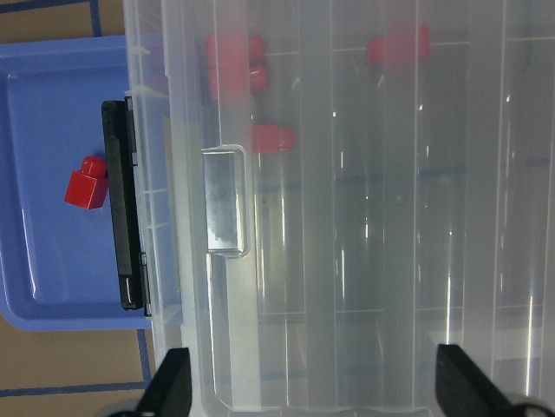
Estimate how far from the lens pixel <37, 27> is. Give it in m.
0.462 metres.
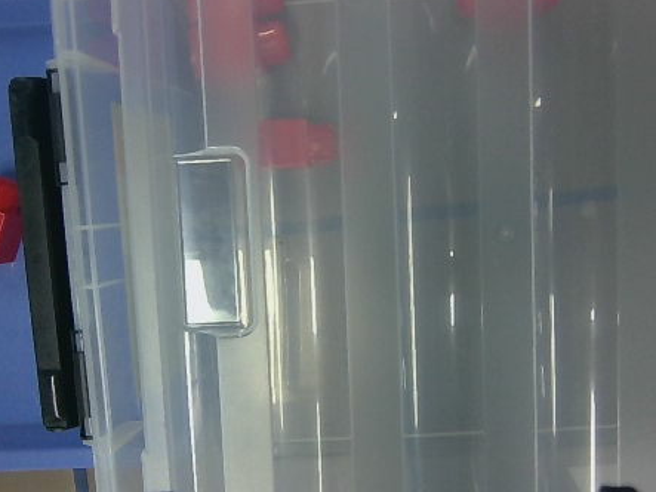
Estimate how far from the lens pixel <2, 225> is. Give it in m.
0.458 metres.
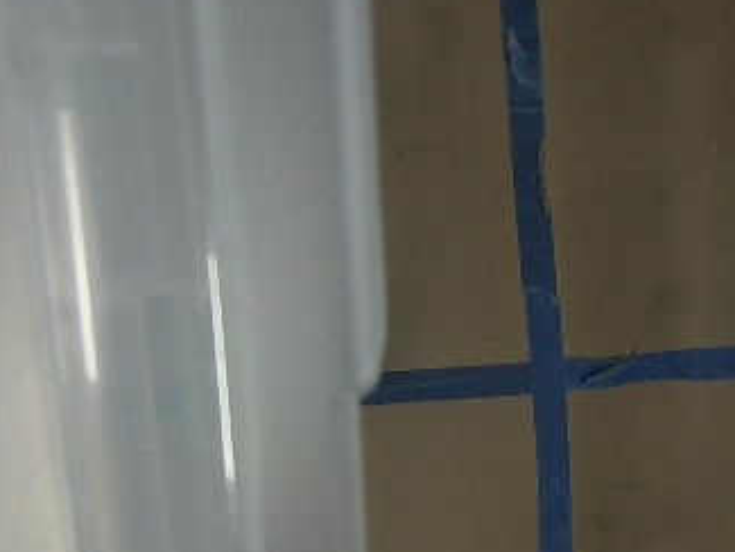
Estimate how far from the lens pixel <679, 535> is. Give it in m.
0.308 metres.
